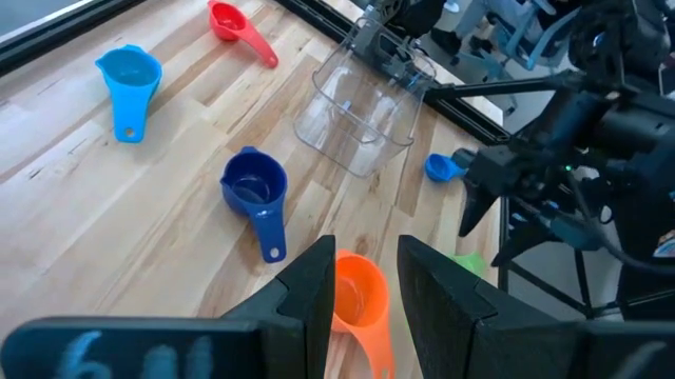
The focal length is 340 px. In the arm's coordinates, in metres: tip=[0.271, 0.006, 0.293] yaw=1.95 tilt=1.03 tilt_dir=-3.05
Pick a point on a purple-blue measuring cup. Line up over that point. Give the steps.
Purple-blue measuring cup: pixel (254, 184)
Where the gripper would land: (218, 371)
Error right in the image ≈ 0.000 m
Error up in the image ≈ 0.221 m
Image right, in the arm's axes = (cos(yaw), sin(yaw)) = (cos(1.95), sin(1.95)) = (-0.370, 0.929)
Image up, in the arm's axes = (-sin(yaw), cos(yaw)) = (-0.929, -0.370)
Move = error right · image right + error up · image up = 0.000 · (-0.370, 0.929) + 0.221 · (-0.929, -0.370) = (-0.205, -0.082) m
Goal = tip + move = (0.271, 0.006) + (-0.205, -0.082) = (0.066, -0.076) m
Length of the move = √((-0.205)² + (-0.082)²) = 0.221 m
Lined up before the move (within 0.02 m)? 0.221 ≥ 0.02, so no
